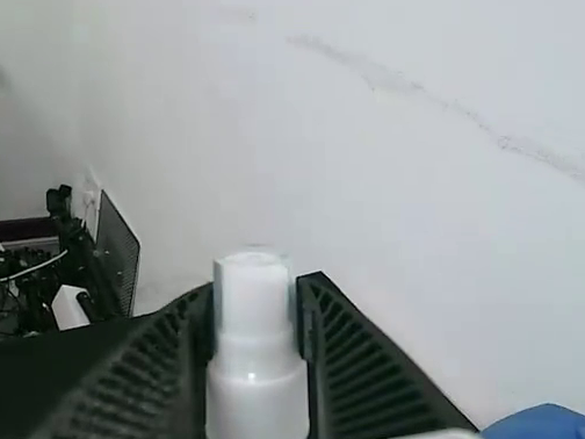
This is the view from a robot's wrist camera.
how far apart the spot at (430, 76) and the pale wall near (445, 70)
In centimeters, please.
1.7 cm
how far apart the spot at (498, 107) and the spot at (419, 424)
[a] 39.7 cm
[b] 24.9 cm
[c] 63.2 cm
a
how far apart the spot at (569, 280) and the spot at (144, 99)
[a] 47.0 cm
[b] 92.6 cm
b
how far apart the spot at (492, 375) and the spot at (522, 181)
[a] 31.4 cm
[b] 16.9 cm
b
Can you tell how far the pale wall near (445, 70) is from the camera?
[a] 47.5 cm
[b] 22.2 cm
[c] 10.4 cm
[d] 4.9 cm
a
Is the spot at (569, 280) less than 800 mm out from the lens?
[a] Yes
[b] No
a
